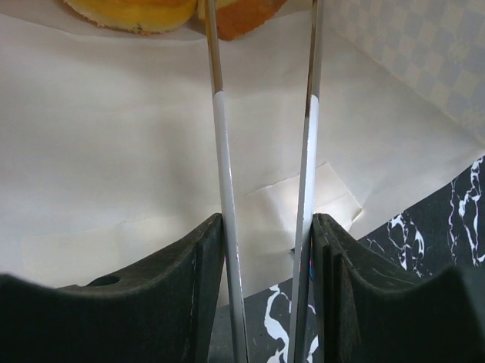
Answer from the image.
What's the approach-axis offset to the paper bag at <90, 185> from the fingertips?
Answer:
around 6.0cm
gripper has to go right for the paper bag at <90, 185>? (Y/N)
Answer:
N
